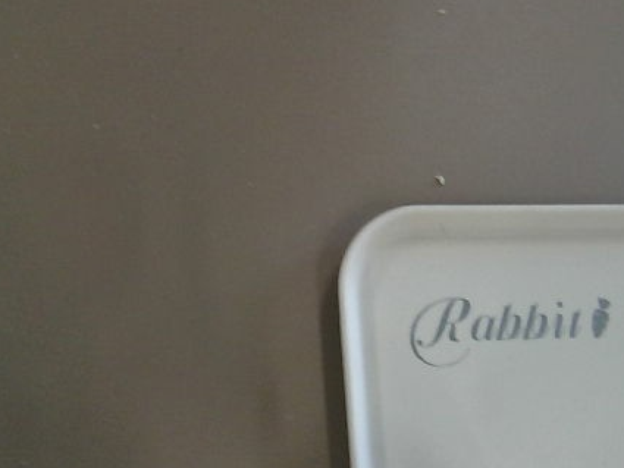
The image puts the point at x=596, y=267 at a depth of 30.1 cm.
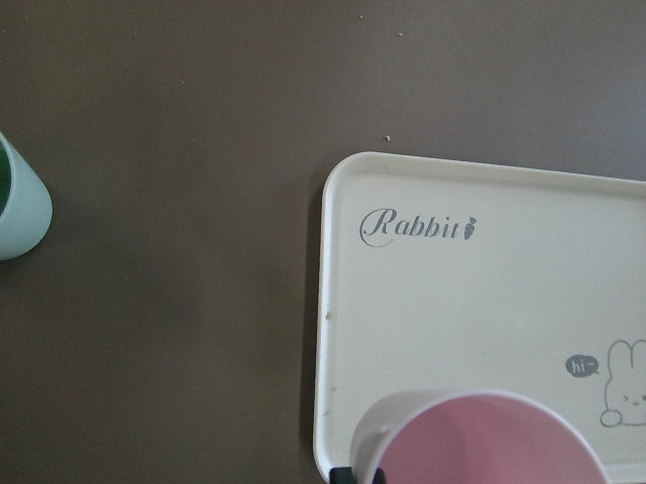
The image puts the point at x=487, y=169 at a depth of 34.2 cm.
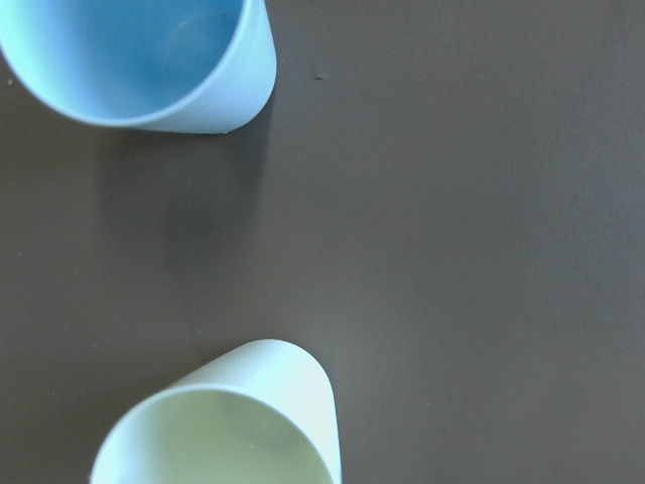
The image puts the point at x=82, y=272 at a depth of 22.2 cm.
